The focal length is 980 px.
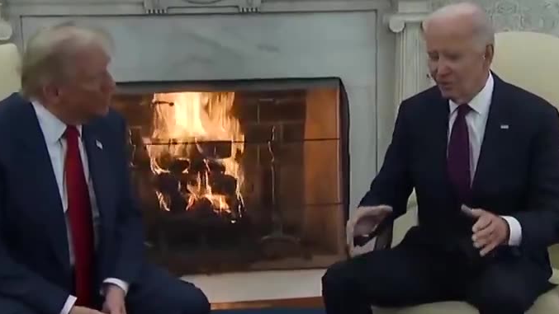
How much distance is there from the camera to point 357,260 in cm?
248

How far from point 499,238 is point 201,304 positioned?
73 centimetres

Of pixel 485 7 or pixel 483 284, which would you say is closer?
pixel 483 284

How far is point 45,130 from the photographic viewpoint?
225cm

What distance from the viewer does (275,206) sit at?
14.0 ft

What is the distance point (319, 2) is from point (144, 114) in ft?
2.86

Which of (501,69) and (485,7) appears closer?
(501,69)

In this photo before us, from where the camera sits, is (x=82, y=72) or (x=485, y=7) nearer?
(x=82, y=72)

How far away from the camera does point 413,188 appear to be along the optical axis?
263 cm

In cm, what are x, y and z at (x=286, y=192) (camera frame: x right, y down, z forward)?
(3, 16, 426)

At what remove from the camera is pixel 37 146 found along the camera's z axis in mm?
2223

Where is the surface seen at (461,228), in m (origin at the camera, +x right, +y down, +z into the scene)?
(0.46, 0.18, 2.45)

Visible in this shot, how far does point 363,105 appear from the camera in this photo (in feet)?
13.5

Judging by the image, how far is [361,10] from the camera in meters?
4.04

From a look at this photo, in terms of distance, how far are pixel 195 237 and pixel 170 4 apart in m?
1.01

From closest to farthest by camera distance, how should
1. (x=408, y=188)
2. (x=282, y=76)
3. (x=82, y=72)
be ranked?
1. (x=82, y=72)
2. (x=408, y=188)
3. (x=282, y=76)

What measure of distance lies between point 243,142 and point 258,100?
0.20 meters

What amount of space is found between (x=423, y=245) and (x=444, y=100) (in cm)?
38

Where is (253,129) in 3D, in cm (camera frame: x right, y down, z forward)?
(-11, -12, 418)

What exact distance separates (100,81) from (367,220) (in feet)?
2.56

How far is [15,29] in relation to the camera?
3877 millimetres

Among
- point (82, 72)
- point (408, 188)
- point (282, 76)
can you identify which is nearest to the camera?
point (82, 72)

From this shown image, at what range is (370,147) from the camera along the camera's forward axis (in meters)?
4.16
